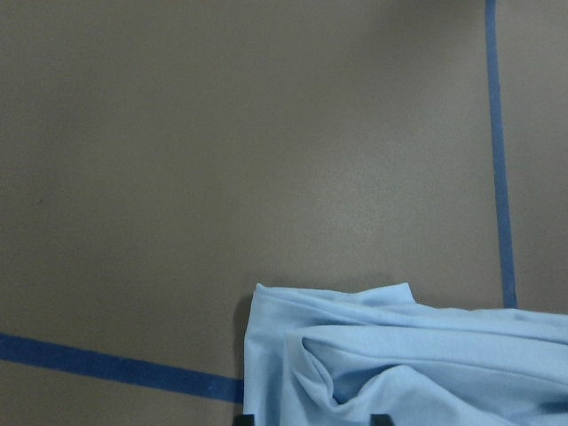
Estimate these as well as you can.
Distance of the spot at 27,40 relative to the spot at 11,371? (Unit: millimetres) About 175 millimetres
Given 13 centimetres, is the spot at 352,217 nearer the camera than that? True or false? False
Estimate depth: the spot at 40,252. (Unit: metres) About 0.191 metres
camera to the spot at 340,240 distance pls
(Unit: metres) About 0.233 metres
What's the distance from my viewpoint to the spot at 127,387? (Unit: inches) About 7.1 inches
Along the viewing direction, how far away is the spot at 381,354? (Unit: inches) About 8.1 inches
